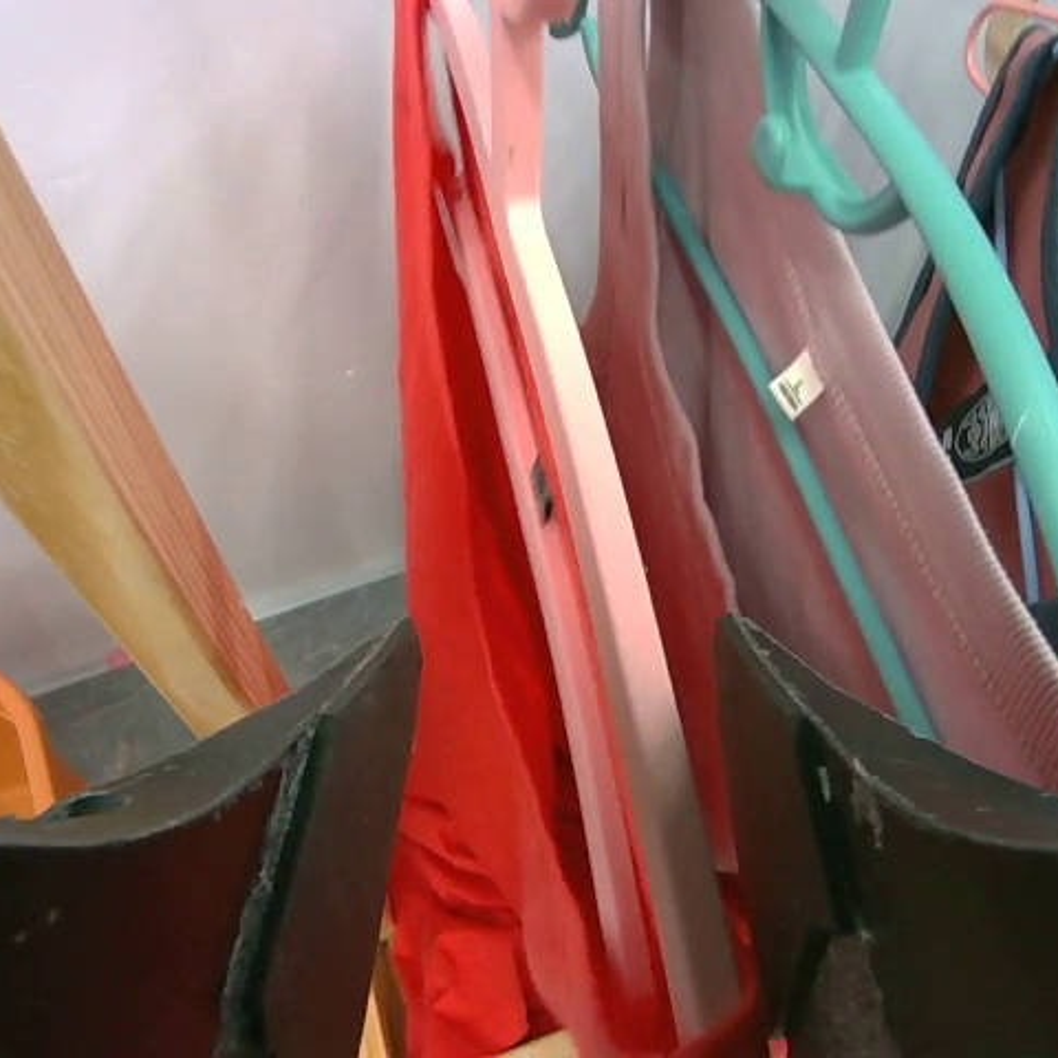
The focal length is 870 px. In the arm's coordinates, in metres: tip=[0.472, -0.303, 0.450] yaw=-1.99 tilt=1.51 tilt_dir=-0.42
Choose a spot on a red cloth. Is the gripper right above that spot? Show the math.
Red cloth: at (501, 959)
Spot straight below the gripper: (532, 990)
Offset right in the image ≈ -0.017 m
Offset up in the image ≈ 0.013 m
Image right, in the arm's axes = (cos(yaw), sin(yaw)) = (cos(-1.99), sin(-1.99)) = (-0.407, -0.913)
Image up, in the arm's axes = (-sin(yaw), cos(yaw)) = (0.913, -0.407)
Move = offset right * image right + offset up * image up = -0.017 * (-0.407, -0.913) + 0.013 * (0.913, -0.407) = (0.019, 0.010) m
Goal = tip + move = (0.472, -0.303) + (0.019, 0.010) = (0.491, -0.293) m
Distance to move = sqrt(0.019^2 + 0.010^2) = 0.021 m
Lined up (within 0.02 m)? 0.021 >= 0.02, so no
